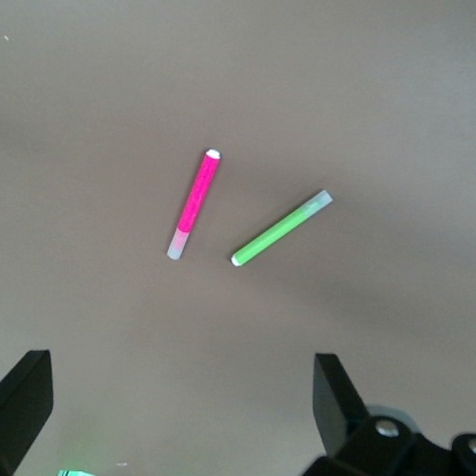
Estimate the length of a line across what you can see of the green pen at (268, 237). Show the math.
True size ≈ 13.2 cm
Edge pixels: (232, 263), (329, 194)
Size in the image = √((329 - 232)² + (263 - 194)²) = 119 px
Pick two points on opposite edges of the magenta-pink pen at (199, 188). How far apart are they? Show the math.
True size ≈ 13.4 cm
Edge pixels: (172, 257), (215, 149)
Size in the image = √((215 - 172)² + (257 - 149)²) = 116 px
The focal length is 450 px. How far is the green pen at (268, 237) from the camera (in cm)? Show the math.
Distance from the camera = focal length × true size / size in the image = 450 × 13.2 / 119 = 49.9 cm
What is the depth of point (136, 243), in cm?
51.1
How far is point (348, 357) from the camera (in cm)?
56.5
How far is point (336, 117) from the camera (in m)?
0.46
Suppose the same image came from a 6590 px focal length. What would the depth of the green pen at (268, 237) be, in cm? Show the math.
Distance from the camera = focal length × true size / size in the image = 6590 × 13.2 / 119 = 731.0 cm
